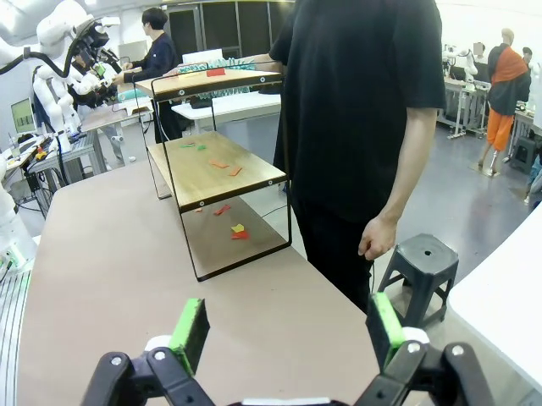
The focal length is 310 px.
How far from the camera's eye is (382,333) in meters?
0.110

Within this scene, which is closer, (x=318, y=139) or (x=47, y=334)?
(x=47, y=334)

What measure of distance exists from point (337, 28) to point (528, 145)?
334.0 cm

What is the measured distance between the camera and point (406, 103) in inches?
19.62

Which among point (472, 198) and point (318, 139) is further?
point (472, 198)

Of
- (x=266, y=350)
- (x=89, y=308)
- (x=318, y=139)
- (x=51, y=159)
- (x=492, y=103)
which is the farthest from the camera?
(x=492, y=103)

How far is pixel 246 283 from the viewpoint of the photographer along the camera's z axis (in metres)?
0.548

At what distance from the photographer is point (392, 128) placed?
21.83 inches

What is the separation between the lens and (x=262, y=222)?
0.724 metres

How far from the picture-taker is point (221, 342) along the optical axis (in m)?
0.437

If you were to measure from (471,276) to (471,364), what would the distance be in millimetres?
536

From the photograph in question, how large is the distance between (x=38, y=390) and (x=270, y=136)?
12.286 feet

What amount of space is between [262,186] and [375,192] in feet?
0.849

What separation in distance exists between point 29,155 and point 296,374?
8.284 feet

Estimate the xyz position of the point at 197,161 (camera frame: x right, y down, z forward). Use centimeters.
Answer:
(-16.1, -10.8, 65.1)

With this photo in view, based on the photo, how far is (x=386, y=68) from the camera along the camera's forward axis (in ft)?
1.618

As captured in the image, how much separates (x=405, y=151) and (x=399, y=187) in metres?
0.071

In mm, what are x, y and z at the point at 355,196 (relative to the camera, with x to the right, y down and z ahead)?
(185, -30, 654)

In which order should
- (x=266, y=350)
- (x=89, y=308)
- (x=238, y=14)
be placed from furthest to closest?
(x=238, y=14) > (x=89, y=308) > (x=266, y=350)

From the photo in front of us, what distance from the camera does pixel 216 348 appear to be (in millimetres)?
427

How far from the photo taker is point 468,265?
5.341ft

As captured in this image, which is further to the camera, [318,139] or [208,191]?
[318,139]

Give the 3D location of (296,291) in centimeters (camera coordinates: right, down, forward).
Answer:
(4.5, 14.2, 52.2)
